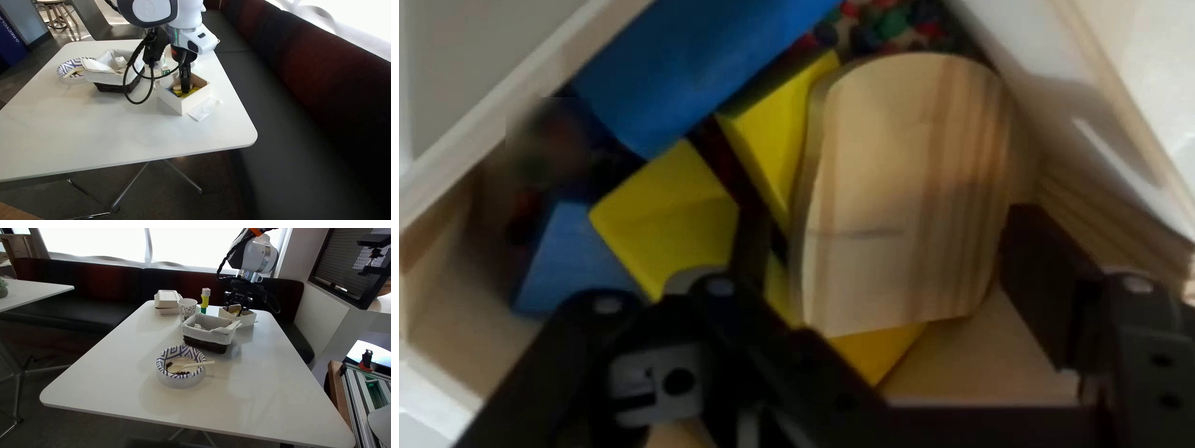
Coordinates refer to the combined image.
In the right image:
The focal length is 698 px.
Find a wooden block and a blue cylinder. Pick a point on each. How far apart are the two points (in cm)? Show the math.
Wooden block: at (906, 187), depth ≈ 16.7 cm
Blue cylinder: at (721, 18), depth ≈ 13.9 cm
Gap across the image ≈ 5.5 cm
Depth gap = 16.7 - 13.9 = 2.8 cm
Straight-line distance = √(gap across the image² + depth gap²) = √(5.5² + 2.8²) = 6.2 cm
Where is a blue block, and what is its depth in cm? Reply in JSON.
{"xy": [568, 264], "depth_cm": 15.8}
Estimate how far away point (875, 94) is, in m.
0.16
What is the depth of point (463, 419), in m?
0.20
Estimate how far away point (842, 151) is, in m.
0.16
